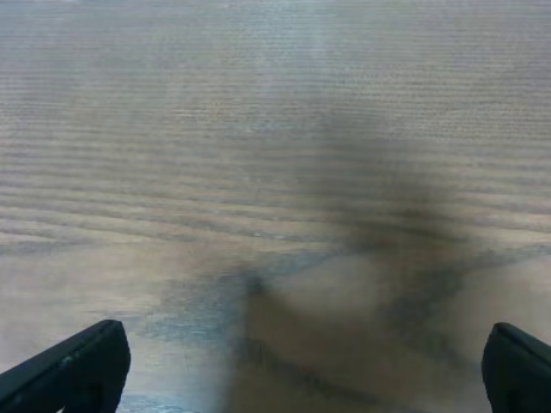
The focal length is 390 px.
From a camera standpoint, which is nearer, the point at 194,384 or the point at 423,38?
the point at 194,384

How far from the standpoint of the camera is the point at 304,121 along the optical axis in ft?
0.715

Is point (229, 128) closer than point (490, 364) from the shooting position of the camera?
No

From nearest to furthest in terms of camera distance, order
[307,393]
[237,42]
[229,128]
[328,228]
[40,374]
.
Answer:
1. [40,374]
2. [307,393]
3. [328,228]
4. [229,128]
5. [237,42]

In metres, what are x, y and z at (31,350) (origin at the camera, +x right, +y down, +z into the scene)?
(-0.110, 0.065, 0.182)

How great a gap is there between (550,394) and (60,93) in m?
0.276

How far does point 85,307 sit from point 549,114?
25.9cm

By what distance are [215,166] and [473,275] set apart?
0.458ft

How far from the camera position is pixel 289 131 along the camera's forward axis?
0.216 metres

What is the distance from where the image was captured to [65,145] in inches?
9.02

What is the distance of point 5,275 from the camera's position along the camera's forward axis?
0.653 feet

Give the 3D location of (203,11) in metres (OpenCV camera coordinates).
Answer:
(-0.049, -0.133, 0.266)

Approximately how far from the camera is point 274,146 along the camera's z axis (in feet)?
0.699

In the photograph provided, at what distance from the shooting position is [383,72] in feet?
0.745

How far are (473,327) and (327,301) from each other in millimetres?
64

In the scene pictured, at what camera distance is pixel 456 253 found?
177 millimetres

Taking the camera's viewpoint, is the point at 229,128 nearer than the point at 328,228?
No

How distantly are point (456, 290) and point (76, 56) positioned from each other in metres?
0.266

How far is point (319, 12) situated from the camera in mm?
254

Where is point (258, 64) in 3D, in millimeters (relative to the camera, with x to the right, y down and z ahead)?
(-10, -88, 240)

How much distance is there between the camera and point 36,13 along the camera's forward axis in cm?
28.3

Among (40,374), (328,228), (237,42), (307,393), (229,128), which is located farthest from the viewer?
(237,42)

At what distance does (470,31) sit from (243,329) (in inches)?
8.71
